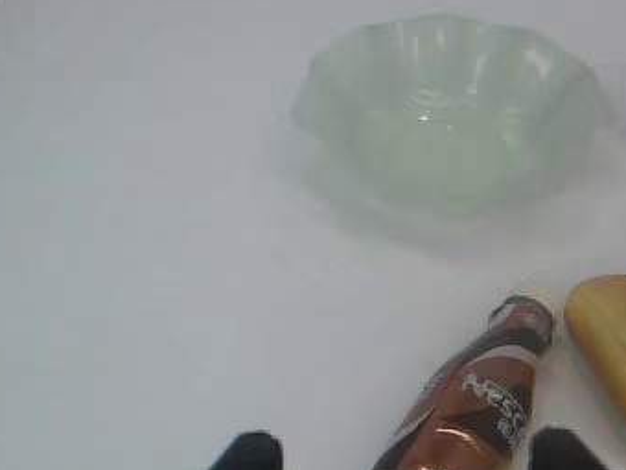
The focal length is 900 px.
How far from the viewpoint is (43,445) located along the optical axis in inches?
19.44

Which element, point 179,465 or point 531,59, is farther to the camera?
point 531,59

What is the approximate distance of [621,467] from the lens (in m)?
0.466

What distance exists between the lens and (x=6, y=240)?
2.011 ft

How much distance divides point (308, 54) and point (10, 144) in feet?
0.810

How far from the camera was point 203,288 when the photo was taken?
57.4 cm

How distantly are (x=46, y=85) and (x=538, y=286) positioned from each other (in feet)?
1.388

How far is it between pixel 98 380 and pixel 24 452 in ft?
0.180

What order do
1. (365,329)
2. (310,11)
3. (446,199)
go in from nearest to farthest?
(365,329), (446,199), (310,11)

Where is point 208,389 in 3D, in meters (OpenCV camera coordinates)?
(-0.058, 0.087, 0.515)

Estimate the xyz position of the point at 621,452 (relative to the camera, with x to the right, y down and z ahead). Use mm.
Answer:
(165, 117, 473)

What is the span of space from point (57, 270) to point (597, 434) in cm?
34.5

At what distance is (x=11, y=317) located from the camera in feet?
1.844

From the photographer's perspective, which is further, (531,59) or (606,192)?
(531,59)

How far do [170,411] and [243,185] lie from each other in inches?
7.70

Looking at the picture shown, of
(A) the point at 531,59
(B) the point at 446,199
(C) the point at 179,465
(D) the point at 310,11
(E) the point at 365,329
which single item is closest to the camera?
(C) the point at 179,465

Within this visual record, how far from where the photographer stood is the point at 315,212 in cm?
62.3

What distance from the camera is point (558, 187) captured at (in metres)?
0.634

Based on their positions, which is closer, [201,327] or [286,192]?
[201,327]

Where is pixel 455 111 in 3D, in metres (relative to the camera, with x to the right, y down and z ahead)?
(0.111, -0.096, 0.700)

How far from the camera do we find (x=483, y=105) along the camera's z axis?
69.8 centimetres

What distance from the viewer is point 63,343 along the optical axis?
1.787 feet

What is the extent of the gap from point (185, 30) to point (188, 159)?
0.179m
